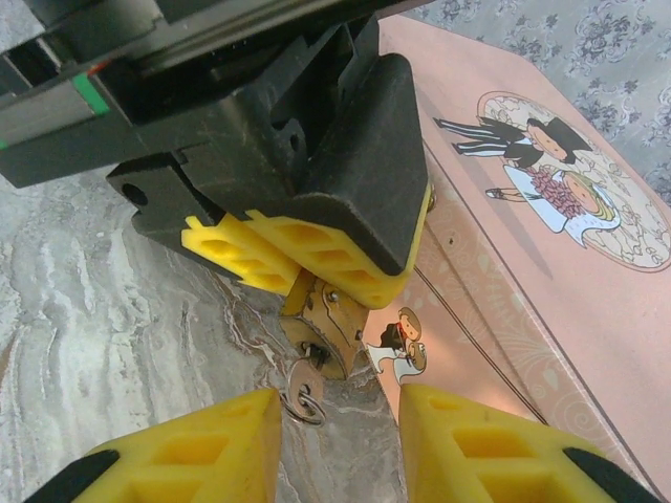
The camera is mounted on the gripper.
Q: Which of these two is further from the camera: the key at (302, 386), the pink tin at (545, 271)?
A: the pink tin
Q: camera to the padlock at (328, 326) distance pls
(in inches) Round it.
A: 4 inches
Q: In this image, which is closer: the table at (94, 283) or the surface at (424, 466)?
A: the surface at (424, 466)
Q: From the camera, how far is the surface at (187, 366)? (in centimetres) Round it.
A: 15 centimetres
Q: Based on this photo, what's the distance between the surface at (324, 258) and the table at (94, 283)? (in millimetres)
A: 107 millimetres
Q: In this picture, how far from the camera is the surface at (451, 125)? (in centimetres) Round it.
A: 17 centimetres
